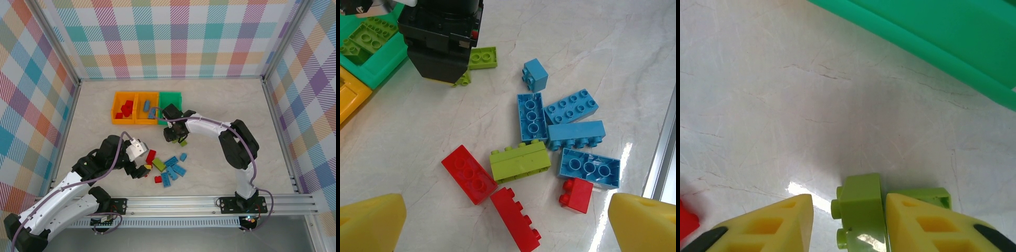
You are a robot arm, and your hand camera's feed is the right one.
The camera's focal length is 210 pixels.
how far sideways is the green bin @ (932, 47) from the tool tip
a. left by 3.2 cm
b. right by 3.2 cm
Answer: b. right by 3.2 cm
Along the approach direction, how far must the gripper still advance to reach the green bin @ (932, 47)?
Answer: 1.6 cm
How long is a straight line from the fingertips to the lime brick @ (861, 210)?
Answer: 0.7 cm
